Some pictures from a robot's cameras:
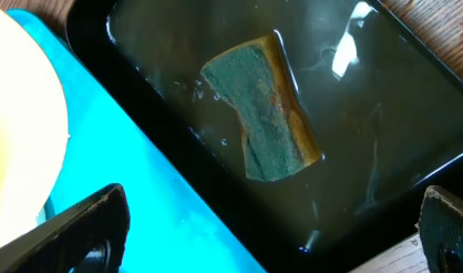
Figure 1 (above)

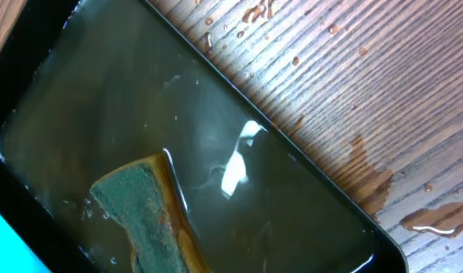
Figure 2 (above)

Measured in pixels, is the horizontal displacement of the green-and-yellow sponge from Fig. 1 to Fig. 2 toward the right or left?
left
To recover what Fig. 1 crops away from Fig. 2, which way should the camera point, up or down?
up
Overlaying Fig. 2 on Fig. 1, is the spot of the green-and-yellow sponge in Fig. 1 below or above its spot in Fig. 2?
above
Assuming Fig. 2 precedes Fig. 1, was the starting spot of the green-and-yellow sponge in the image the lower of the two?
yes
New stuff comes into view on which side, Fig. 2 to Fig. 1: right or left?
left
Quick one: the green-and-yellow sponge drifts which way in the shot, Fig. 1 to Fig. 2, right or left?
left
